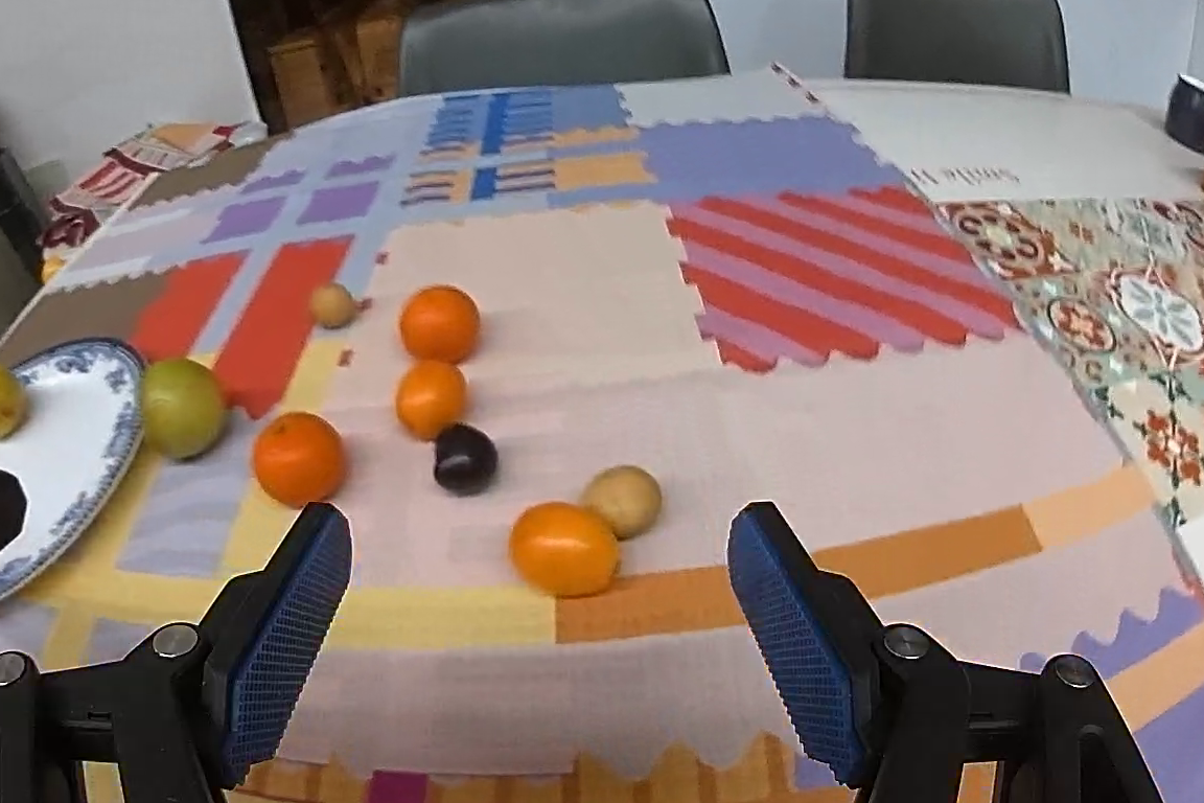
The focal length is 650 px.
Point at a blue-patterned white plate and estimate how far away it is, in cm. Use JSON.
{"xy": [73, 448], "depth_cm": 28.8}
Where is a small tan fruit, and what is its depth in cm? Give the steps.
Location: (625, 495)
Edges: (599, 474), (653, 523)
Apparent size = √((653 - 599)² + (523 - 474)²) = 73 px
Real size ≈ 2.6 cm
Depth = focal length · real size / apparent size = 650 · 2.6 / 73 = 23.2 cm
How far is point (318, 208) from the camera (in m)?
0.487
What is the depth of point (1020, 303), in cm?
29.5
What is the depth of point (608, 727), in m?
0.172
